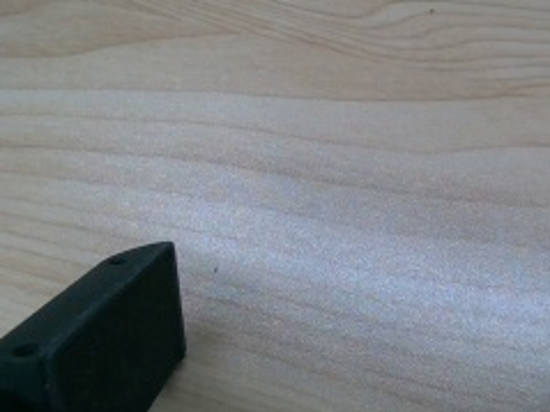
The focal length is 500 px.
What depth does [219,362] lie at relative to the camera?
0.087 meters

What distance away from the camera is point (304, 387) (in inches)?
3.47

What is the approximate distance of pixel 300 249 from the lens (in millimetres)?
103

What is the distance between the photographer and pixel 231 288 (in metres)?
0.095

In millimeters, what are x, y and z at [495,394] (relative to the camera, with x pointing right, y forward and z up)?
(38, 81, -33)

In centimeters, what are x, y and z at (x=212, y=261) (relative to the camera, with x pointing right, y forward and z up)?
(-1.1, 9.7, -1.1)

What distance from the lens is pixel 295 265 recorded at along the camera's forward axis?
10.2 cm

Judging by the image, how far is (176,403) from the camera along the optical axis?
0.085m

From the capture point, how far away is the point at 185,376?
87 millimetres

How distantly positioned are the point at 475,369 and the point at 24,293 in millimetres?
84

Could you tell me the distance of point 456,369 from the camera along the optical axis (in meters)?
0.084

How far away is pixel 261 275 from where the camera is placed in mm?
101

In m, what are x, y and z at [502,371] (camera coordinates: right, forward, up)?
(0.040, 0.082, -0.029)
